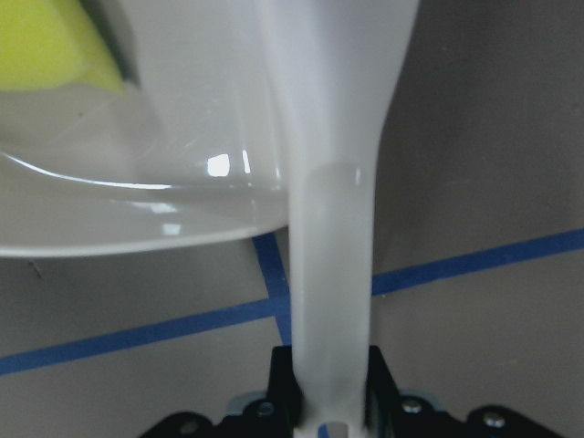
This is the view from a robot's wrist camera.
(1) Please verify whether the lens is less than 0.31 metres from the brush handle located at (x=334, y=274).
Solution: Yes.
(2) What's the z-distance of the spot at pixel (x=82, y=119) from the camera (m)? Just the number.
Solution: 0.161
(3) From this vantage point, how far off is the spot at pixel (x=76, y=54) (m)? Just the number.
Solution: 0.145
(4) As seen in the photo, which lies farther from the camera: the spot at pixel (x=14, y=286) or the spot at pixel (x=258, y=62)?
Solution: spot at pixel (x=14, y=286)
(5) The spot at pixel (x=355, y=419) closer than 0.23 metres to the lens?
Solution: Yes.
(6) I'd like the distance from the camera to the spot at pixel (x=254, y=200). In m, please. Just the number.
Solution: 0.174
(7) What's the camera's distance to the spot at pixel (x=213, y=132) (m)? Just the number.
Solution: 0.162
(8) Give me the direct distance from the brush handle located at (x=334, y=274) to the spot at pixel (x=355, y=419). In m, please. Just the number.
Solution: 0.047
